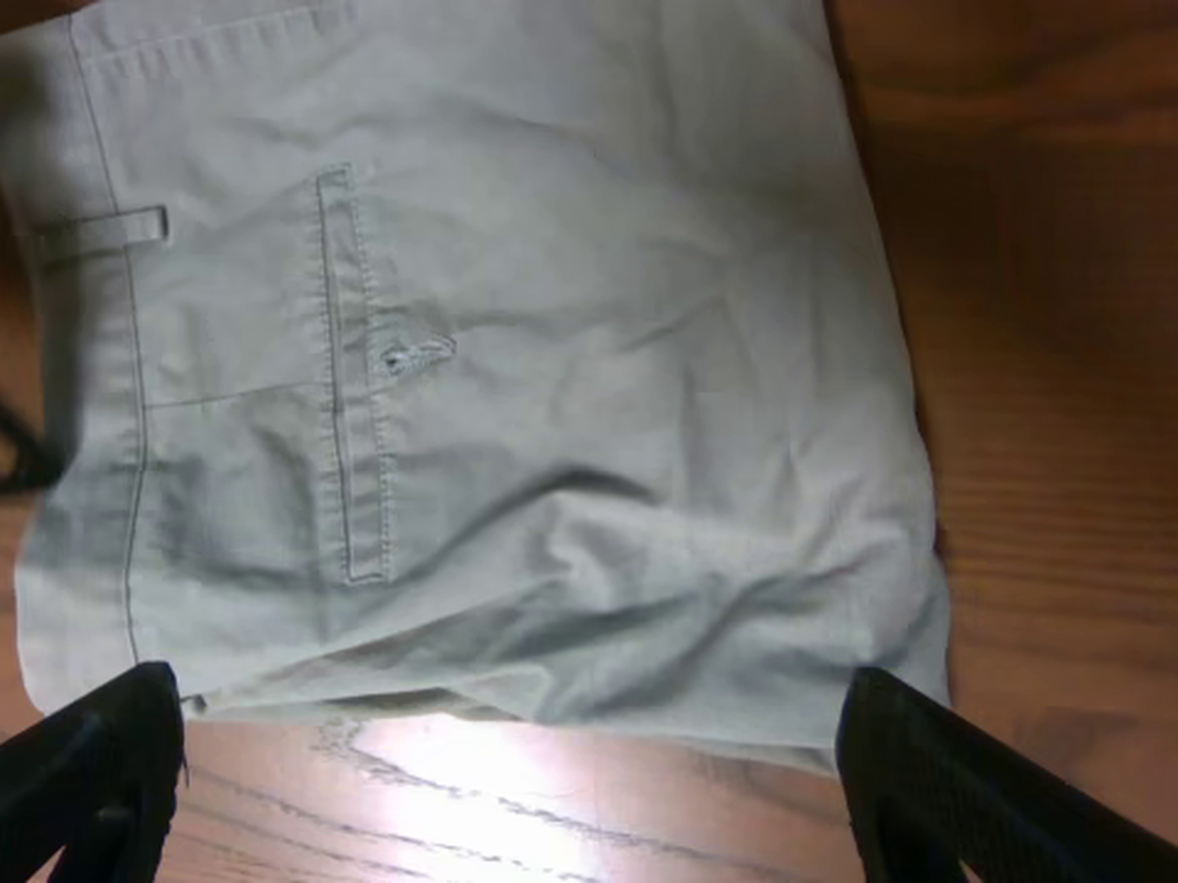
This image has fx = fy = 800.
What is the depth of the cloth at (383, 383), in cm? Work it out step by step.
True size ~ 30.1 cm
Endpoints: (47, 383), (909, 383)
Apparent size = 909 - 47 = 862 px
Distance = focal length * true size / apparent size = 800 * 30.1 / 862 = 27.9 cm
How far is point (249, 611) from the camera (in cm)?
26.3
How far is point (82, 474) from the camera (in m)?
0.29
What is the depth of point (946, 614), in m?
0.25
